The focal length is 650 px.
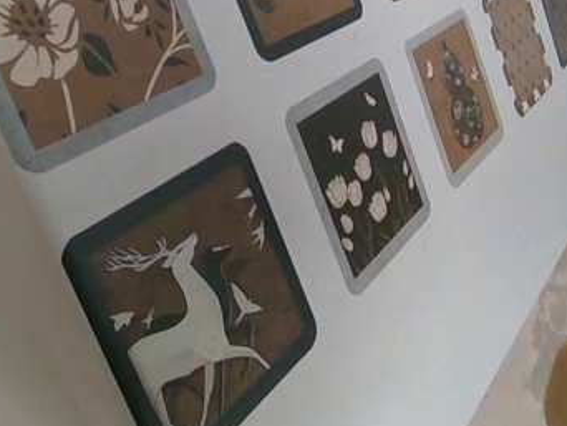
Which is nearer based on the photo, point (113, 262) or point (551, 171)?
point (113, 262)

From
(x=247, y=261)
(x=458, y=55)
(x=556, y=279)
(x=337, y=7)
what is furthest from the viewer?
(x=556, y=279)

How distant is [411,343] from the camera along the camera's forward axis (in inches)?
5.56

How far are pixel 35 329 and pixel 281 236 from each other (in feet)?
0.14

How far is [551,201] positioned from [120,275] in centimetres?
16.2

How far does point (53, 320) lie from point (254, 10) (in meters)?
0.06

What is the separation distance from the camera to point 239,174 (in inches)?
4.25

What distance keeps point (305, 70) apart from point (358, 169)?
0.02 metres

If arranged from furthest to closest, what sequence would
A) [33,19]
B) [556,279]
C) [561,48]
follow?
[556,279] → [561,48] → [33,19]

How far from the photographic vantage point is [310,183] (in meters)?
0.12

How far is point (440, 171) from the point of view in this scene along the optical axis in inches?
6.26

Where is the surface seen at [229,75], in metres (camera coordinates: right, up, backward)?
(-0.009, 0.023, -0.108)

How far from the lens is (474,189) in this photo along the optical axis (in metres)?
0.17

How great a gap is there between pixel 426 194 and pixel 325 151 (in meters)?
0.04

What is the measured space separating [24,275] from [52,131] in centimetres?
2.3

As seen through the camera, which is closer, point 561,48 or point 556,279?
point 561,48

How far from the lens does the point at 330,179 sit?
0.416 ft

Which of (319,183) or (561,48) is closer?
(319,183)

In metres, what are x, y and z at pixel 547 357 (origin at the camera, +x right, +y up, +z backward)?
(0.155, -0.084, -0.411)

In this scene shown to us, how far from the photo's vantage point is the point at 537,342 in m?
0.40

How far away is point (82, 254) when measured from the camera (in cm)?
8.5

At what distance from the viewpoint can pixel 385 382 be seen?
0.434ft

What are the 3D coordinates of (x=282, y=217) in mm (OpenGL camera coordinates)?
(0, -1, -115)
